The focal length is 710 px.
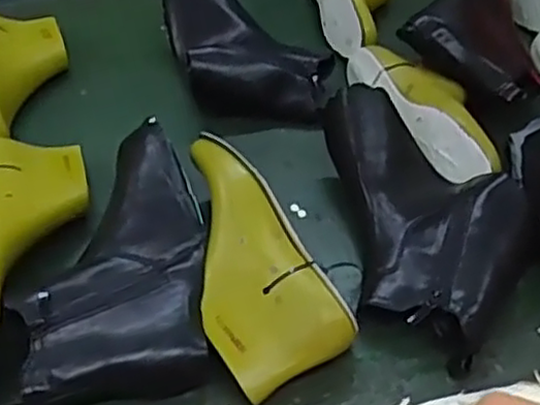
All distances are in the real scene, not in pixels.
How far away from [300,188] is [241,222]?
0.435 feet

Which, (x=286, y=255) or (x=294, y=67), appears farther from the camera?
(x=294, y=67)

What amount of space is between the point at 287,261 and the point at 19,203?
24.2cm

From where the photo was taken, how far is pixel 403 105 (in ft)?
2.35

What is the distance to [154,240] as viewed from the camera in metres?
0.59

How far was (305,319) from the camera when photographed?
0.54m

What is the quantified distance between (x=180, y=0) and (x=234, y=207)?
0.35 meters

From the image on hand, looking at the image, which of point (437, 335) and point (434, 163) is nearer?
point (437, 335)

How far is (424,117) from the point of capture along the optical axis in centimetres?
69.8

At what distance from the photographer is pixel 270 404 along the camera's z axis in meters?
0.54

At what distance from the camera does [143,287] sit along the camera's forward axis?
1.861 feet

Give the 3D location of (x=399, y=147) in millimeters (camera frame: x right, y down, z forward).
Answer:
(124, -53, 685)

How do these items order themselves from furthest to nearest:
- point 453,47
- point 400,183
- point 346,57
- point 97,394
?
point 346,57
point 453,47
point 400,183
point 97,394

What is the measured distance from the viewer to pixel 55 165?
2.247 ft

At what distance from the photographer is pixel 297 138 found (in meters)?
0.76

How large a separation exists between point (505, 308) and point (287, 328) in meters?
0.19

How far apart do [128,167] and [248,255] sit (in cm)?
14.9

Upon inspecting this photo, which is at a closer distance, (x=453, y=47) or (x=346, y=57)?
(x=453, y=47)

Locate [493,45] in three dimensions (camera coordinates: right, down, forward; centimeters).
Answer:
(25.3, -17.7, 81.0)

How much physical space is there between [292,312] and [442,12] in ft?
1.48

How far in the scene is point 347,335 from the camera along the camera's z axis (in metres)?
0.54

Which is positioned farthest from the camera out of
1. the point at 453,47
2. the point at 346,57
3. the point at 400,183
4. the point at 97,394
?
the point at 346,57

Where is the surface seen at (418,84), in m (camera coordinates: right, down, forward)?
(0.153, -0.122, 0.734)
